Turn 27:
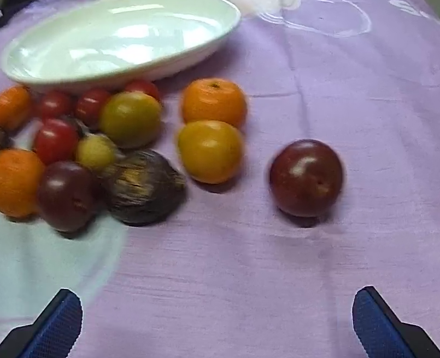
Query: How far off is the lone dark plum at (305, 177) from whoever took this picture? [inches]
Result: ~6.3 inches
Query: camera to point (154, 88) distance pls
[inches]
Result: ~9.5 inches
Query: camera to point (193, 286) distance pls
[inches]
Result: ~6.0 inches
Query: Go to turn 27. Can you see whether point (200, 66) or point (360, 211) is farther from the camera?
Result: point (200, 66)
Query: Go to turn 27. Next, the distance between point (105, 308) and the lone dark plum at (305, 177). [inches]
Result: ~4.5 inches
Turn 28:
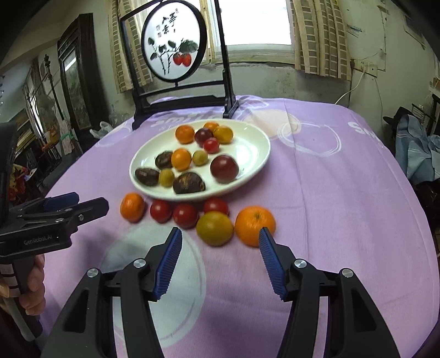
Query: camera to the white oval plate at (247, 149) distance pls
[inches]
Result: ~12.3 inches
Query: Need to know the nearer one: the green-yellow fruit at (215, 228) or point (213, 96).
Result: the green-yellow fruit at (215, 228)
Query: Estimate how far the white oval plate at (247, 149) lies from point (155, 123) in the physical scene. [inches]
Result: ~14.2 inches
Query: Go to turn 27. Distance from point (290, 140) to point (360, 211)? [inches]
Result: ~2.8 inches
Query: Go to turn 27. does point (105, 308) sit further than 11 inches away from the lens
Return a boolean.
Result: false
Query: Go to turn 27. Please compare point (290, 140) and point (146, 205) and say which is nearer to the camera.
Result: point (146, 205)
